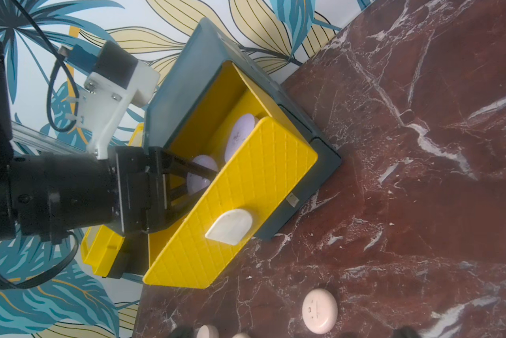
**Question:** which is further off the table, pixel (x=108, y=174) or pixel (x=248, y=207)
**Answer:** pixel (x=108, y=174)

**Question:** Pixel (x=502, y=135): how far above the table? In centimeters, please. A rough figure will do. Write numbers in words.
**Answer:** zero centimetres

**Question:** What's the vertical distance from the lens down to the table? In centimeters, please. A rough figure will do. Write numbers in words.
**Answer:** thirty-one centimetres

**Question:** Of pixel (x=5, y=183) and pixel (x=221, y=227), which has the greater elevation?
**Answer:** pixel (x=5, y=183)

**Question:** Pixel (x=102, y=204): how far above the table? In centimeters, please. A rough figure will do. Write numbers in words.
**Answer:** twenty-seven centimetres

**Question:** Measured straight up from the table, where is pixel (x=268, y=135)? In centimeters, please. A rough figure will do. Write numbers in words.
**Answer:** twenty centimetres

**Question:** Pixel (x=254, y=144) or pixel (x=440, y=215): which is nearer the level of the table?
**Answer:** pixel (x=440, y=215)

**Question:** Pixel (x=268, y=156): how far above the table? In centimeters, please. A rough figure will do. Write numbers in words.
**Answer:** nineteen centimetres

